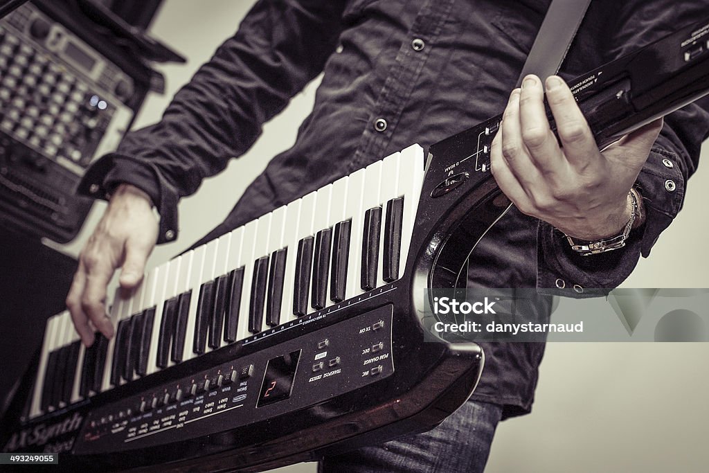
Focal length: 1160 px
* **distance between the black piano key at <392, 239> and the white piano key at <383, 199> (mm):** 59
* **lens-to-wristwatch at <610, 241> distance (mm):** 1053
* **length estimate for the white piano key at <383, 199> (mm):** 130
* **the black piano key at <392, 239> len (mm):** 77
